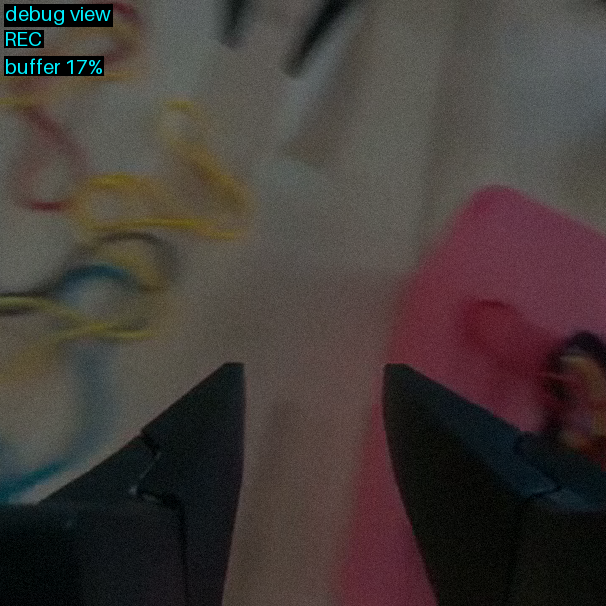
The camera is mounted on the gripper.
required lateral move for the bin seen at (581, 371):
Right
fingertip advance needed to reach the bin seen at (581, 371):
15.4 cm
